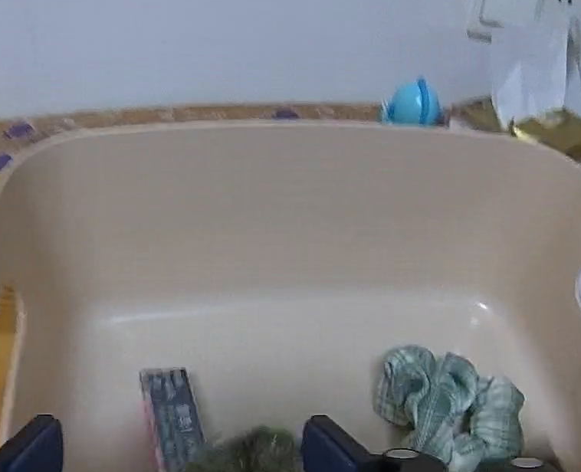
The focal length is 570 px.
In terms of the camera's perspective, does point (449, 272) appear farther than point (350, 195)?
Yes

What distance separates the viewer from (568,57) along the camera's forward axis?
22.79 inches

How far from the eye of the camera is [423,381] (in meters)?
0.256

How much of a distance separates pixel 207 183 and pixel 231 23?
0.897 feet

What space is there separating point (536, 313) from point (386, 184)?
123 mm

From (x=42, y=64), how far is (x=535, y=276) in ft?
1.412

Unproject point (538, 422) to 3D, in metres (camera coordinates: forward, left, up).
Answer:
(0.291, -0.145, -0.100)

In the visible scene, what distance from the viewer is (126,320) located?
305mm

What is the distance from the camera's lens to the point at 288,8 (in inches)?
19.44

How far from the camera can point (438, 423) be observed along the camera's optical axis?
0.249 m

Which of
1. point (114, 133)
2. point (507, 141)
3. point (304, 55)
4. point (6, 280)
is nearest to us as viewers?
point (6, 280)

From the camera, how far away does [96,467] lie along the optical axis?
239 mm

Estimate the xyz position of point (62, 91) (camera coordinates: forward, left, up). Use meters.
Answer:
(0.486, 0.205, 0.137)

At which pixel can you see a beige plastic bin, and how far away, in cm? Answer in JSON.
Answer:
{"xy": [339, 186], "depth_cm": 29.1}

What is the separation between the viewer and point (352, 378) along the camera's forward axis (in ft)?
0.978

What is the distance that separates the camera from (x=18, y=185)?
22.2 centimetres

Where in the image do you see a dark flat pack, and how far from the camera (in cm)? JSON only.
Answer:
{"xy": [175, 420], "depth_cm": 23.8}

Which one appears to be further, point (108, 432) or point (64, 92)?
point (64, 92)

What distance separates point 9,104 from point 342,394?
40.1cm

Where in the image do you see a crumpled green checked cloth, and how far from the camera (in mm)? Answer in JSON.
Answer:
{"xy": [447, 401], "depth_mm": 253}
